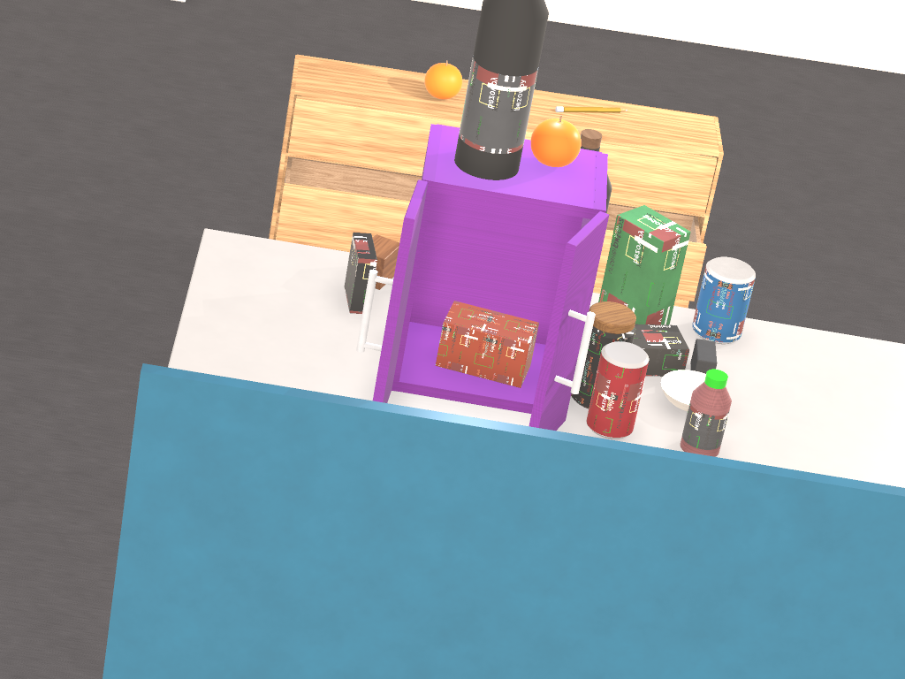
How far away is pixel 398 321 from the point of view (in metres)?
3.889

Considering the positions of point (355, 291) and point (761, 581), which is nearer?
point (761, 581)

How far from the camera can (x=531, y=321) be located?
4.104m

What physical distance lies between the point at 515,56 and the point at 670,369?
0.601 m

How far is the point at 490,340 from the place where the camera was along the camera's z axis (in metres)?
4.060

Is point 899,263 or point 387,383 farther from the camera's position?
point 899,263

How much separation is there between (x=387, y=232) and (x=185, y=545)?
5.691 feet

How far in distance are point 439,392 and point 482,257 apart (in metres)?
0.213

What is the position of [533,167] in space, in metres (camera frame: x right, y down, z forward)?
(0.109, -0.232, 3.972)

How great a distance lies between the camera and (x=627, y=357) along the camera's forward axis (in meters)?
3.991

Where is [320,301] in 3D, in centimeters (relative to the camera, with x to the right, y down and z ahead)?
(-19.1, -5.5, 423.5)

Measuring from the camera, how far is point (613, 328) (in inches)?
158.48

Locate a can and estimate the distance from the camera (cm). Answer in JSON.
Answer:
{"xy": [724, 300], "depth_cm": 427.1}

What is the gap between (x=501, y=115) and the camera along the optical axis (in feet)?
12.701

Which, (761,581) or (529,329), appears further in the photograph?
(529,329)

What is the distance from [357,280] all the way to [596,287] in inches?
55.62

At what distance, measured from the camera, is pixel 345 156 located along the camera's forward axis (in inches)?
214.72

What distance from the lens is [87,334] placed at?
580.4cm
